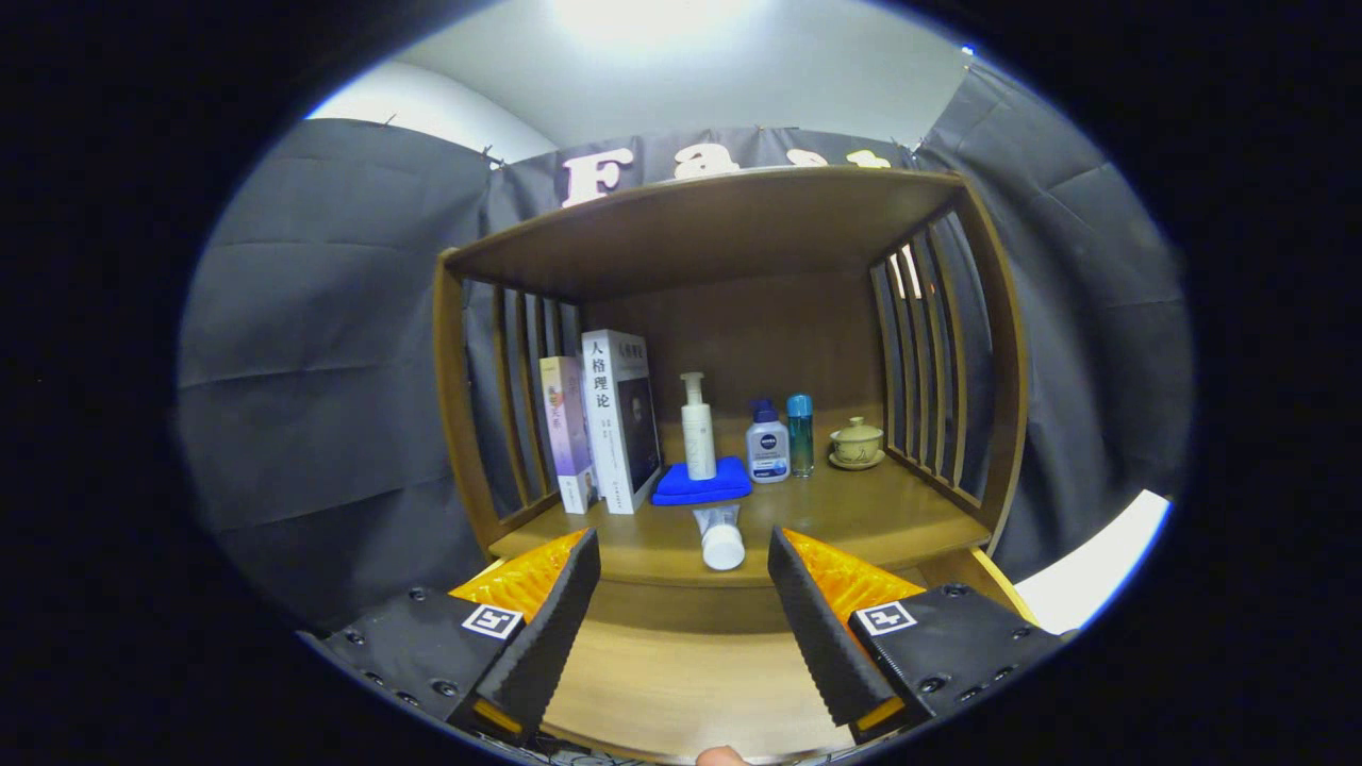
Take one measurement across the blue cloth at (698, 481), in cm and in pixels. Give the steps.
Real size ≈ 12.6 cm
Edges: (657, 488), (746, 475)
Size in the image = √((746 − 657)² + (488 − 475)²) = 90 px
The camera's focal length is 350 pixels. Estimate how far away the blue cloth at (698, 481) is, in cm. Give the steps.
Distance from the camera = focal length × real size / size in the image = 350 × 12.6 / 90 = 49.0 cm
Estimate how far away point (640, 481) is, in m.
0.464
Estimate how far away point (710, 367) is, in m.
0.600
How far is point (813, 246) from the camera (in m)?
0.419
